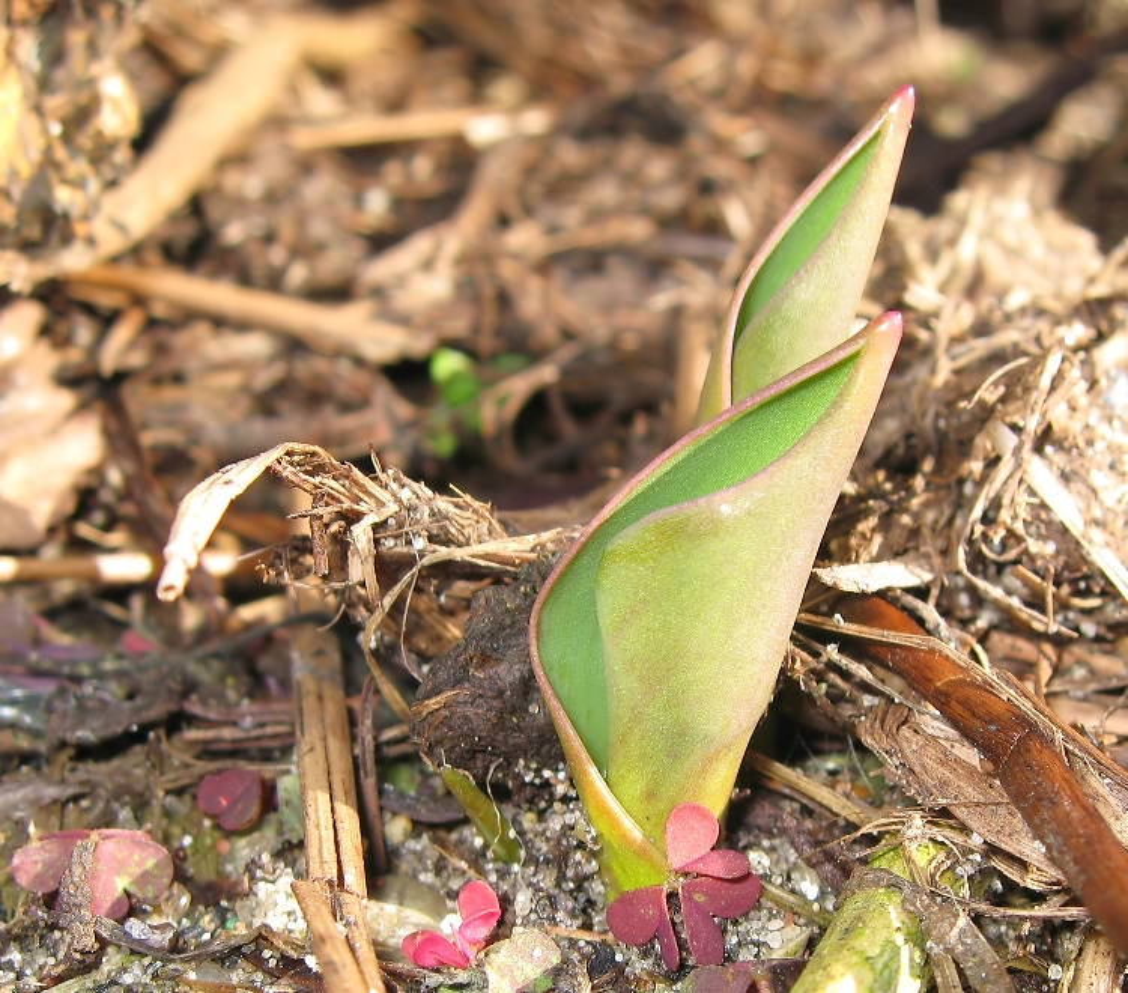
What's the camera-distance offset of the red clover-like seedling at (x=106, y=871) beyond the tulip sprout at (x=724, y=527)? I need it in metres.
0.027 m
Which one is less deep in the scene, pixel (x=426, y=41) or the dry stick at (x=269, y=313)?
the dry stick at (x=269, y=313)
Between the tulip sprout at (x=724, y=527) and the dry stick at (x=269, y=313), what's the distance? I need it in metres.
0.112 m
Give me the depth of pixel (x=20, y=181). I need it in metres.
0.191 m
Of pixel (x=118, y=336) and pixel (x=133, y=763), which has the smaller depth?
pixel (x=133, y=763)
